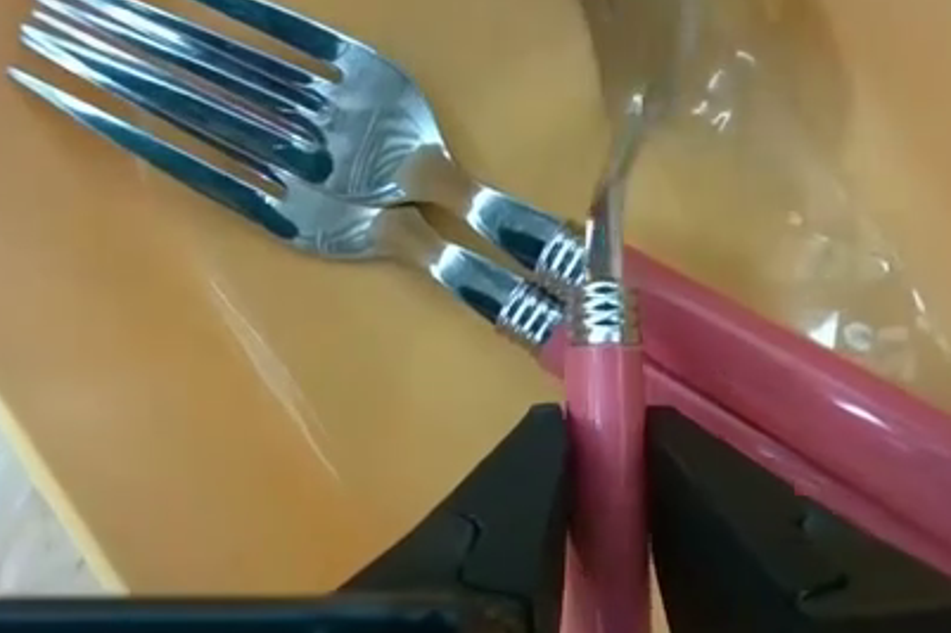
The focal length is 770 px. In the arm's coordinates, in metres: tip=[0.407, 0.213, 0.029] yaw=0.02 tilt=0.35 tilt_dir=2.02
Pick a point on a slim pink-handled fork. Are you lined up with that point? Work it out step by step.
Slim pink-handled fork: at (527, 314)
Where the gripper would land: (606, 437)
Offset right in the image: about -0.013 m
Offset up in the image: about 0.017 m
Image right, in the arm's axes = (cos(yaw), sin(yaw)) = (cos(0.02), sin(0.02)) = (1.000, 0.020)
Image up, in the arm's axes = (-sin(yaw), cos(yaw)) = (-0.020, 1.000)
Move = offset right * image right + offset up * image up = -0.013 * (1.000, 0.020) + 0.017 * (-0.020, 1.000) = (-0.013, 0.017) m
Goal = tip + move = (0.407, 0.213) + (-0.013, 0.017) = (0.394, 0.230) m
Distance to move = sqrt((-0.013)^2 + 0.017^2) = 0.021 m
Lined up (within 0.02 m)? 0.021 >= 0.02, so no
